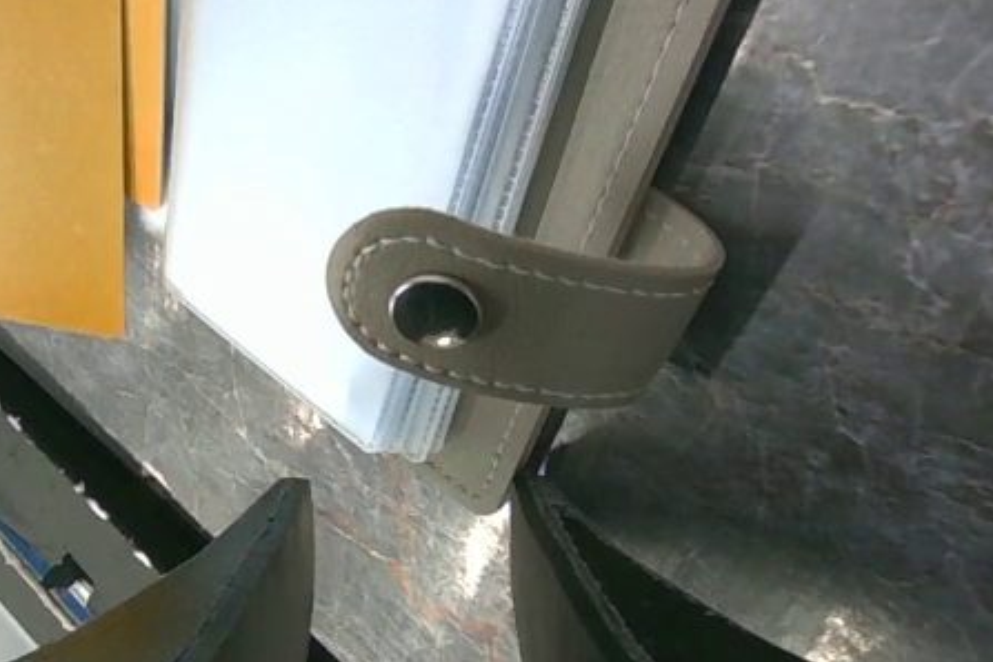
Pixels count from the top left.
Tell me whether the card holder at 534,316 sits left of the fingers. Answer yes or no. No.
